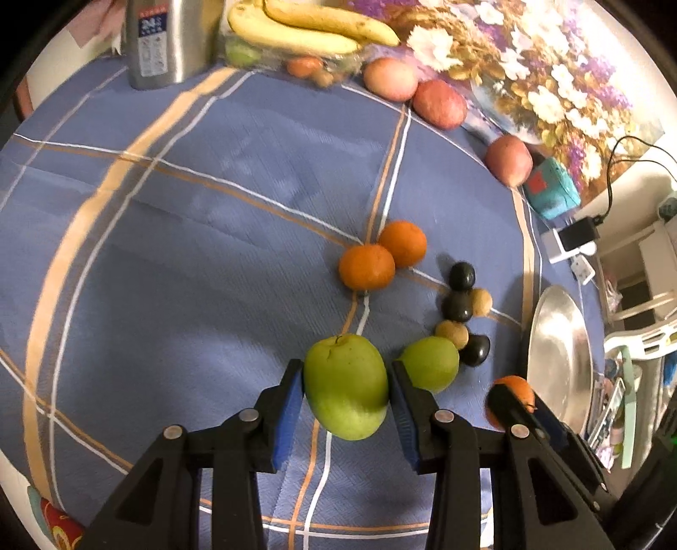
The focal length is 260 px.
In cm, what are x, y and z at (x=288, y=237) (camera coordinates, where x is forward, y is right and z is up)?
(17.4, -3.7, 4.2)

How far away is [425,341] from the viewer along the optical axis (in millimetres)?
164

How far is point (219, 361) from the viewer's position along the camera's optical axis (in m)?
0.139

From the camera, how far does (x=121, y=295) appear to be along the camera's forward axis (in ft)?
0.407

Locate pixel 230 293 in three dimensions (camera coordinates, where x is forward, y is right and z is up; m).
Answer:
(0.151, -0.070, 0.003)

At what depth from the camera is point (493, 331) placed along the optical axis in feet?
0.720

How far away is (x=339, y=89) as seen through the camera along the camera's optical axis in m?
0.246

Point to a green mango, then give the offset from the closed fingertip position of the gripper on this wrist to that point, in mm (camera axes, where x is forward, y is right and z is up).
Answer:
(346,385), offset (-32, 2, 0)

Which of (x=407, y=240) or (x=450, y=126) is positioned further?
(x=450, y=126)

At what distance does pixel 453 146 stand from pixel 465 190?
0.085 m

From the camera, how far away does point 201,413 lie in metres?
0.126

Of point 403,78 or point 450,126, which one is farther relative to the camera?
point 450,126

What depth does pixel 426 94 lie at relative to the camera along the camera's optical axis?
0.254 meters

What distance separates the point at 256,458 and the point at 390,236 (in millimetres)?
157

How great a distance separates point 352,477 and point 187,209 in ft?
0.713

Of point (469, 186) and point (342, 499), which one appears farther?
point (469, 186)

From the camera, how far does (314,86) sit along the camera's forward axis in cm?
23.3

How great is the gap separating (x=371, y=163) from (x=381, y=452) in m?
0.244
